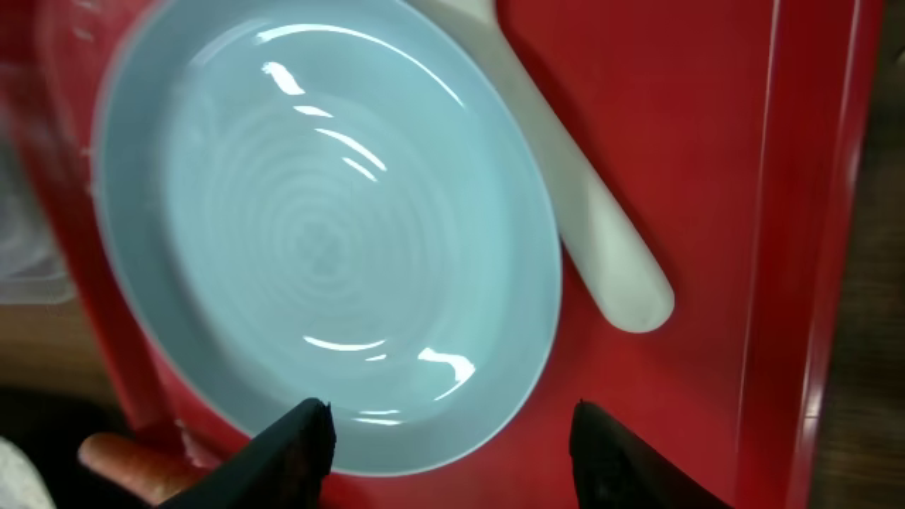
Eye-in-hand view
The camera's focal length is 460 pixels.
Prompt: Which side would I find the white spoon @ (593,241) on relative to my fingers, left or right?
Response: right

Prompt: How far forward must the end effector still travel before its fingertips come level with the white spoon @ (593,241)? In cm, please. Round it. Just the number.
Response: 6

